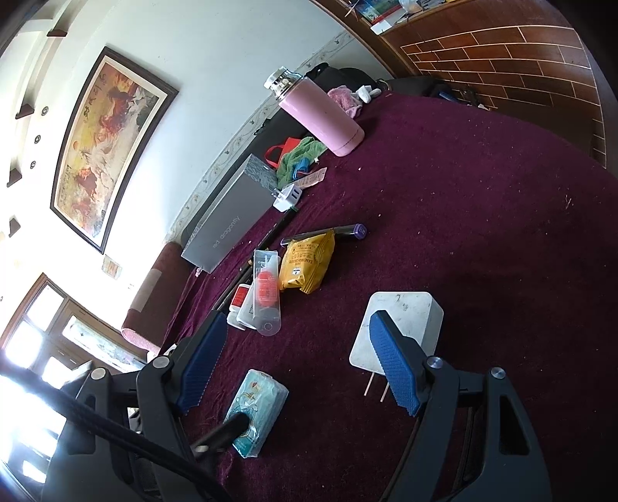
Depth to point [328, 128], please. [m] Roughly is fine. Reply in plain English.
The distance between the lens and point [328, 128] is 0.33 meters.

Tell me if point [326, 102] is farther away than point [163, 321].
no

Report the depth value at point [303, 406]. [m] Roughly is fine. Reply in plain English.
Point [303, 406] lies at roughly 0.16 meters from the camera.

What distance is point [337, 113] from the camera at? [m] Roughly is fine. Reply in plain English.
In this image, the depth of point [337, 113] is roughly 0.32 meters.

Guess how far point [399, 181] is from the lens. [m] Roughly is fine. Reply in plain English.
Looking through the camera, point [399, 181] is about 0.22 meters away.

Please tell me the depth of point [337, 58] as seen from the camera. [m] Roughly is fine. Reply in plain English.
Point [337, 58] is at a depth of 1.20 meters.

